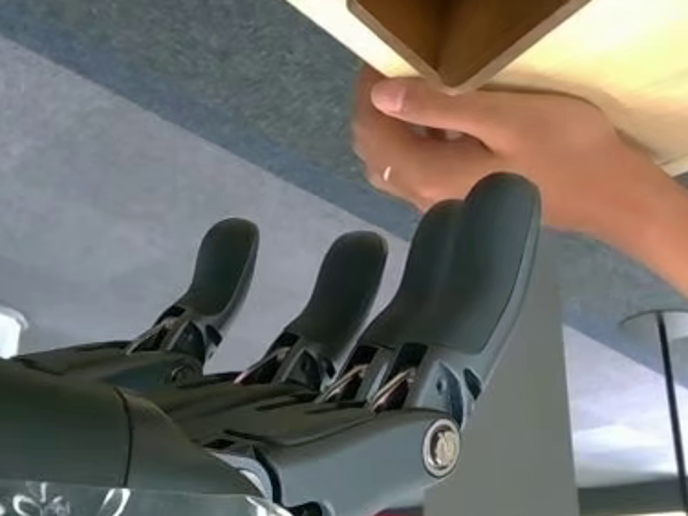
Q1. When you look at this picture and think about how far things are from the camera, which would you say is nearer, the point at (183, 127) or the point at (123, 224)?
A1. The point at (183, 127) is in front.

Q2. Estimate the camera's range to the point at (143, 258).
A2. Roughly 2.33 metres.

Q3. Estimate the camera's range to the point at (43, 269).
A3. 2.42 metres from the camera.

Q4. Which one is more distant from the lens: the point at (515, 30) or the point at (410, 92)?
A4. The farther one is the point at (410, 92).

Q5. What's the z-distance of the point at (246, 74) from the camera?
A5. It's 1.56 metres away.

